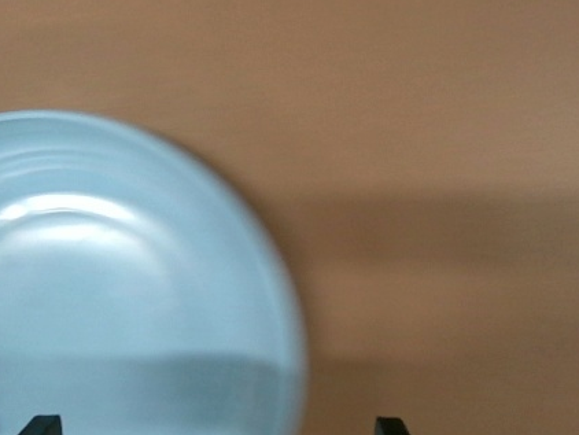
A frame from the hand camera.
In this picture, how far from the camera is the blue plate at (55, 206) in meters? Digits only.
0.220
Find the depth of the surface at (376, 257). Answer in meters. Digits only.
0.229
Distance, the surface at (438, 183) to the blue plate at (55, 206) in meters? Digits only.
0.162
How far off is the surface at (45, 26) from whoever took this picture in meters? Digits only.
0.222
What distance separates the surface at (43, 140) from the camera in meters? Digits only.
0.208
